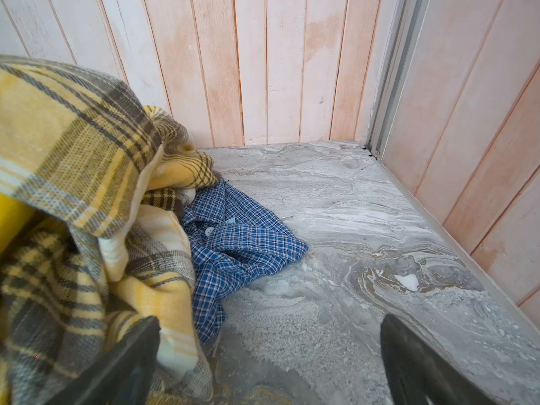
Point (87, 209) sits 10.1 cm from the camera.
Measured from the camera, the farther of point (397, 280) and point (24, 314) is point (397, 280).
Looking through the camera, point (354, 387) is about 16.5 cm away.
The depth of point (534, 79) is 23.1 cm.
